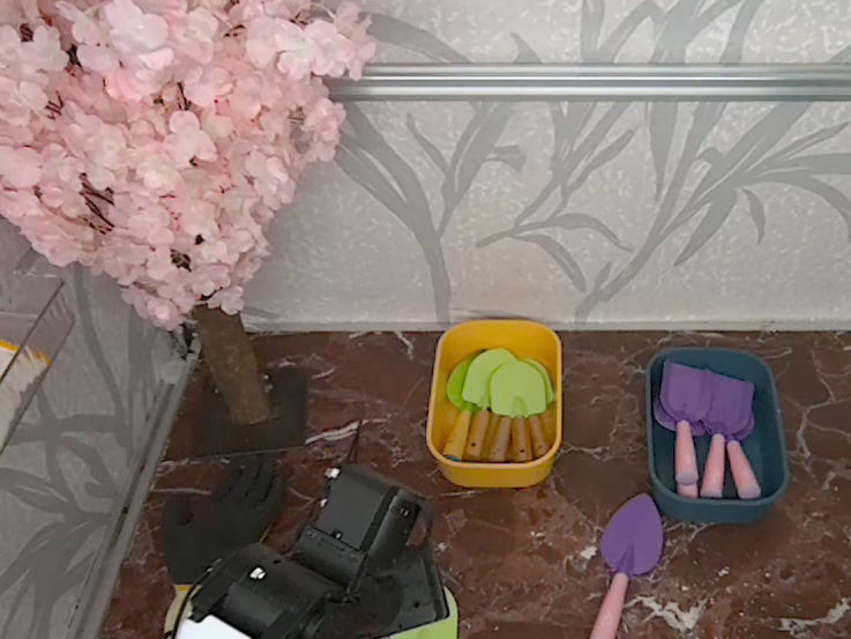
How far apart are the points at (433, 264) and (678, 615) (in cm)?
58.1
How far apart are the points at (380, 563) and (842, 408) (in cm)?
75.9
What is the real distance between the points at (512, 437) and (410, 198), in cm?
34.0
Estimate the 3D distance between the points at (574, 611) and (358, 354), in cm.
49.9
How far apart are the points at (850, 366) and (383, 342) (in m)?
0.664
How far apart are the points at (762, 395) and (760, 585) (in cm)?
25.8
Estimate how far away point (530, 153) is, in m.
1.059
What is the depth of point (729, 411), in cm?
112.3
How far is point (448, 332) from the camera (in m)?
1.150
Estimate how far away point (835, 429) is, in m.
1.123
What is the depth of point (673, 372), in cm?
112.3
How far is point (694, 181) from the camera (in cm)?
109.6
